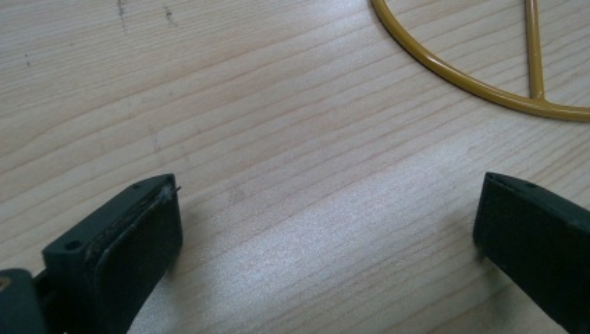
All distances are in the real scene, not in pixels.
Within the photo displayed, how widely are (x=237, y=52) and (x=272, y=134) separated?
0.158 feet

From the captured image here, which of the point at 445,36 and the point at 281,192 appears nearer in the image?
the point at 281,192

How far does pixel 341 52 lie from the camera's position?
0.144 m

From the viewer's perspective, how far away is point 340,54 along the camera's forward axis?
14.4cm

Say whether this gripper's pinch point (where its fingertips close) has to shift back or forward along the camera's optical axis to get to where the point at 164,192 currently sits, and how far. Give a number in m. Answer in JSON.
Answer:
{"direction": "back", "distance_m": 0.034}

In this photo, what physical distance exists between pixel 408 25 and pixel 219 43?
0.094 metres

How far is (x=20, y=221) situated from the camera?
0.114m

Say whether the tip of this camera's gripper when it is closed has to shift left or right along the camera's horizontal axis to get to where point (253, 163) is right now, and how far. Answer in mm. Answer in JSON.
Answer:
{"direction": "left", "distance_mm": 26}

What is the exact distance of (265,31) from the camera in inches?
5.88

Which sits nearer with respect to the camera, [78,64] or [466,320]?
[466,320]

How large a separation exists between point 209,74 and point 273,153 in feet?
0.167

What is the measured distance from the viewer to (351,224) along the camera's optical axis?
4.43 inches

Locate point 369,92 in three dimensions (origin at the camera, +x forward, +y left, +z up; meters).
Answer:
(0.135, -0.033, 0.033)

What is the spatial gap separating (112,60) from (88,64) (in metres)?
0.011

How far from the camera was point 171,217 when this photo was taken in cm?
8.4

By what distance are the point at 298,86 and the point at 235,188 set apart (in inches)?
2.13

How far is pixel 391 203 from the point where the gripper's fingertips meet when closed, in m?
0.028

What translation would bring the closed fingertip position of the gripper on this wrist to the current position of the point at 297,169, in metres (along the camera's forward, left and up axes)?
(0.008, 0.009, 0.007)

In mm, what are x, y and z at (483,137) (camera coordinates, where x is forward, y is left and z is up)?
(125, -79, 13)

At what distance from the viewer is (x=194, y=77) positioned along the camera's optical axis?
139 millimetres

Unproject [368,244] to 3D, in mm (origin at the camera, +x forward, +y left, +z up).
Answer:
(110, -26, -28)

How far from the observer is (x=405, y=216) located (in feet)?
0.372

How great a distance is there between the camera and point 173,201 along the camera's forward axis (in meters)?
0.084

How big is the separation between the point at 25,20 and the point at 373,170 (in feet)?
0.619

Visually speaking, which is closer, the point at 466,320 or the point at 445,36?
the point at 466,320
